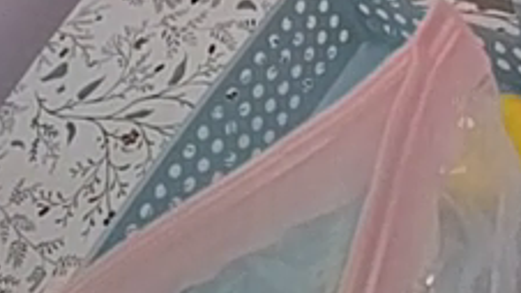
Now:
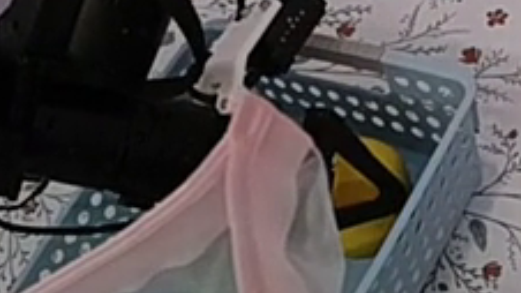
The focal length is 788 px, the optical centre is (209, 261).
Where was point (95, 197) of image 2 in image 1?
[202, 130]
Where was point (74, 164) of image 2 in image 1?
moved
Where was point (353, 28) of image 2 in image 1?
out of view
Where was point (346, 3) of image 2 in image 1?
out of view
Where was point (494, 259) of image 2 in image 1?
out of view
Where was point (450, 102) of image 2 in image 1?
out of view
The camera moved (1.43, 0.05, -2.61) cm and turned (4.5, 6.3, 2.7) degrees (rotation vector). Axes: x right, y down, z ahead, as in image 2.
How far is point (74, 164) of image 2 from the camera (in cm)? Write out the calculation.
Same point in image 1: it moved, so can't triangulate
Depth ≈ 37.2 cm
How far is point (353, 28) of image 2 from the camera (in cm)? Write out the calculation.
Same point in image 1: out of view, so can't triangulate
Depth ≈ 57.8 cm
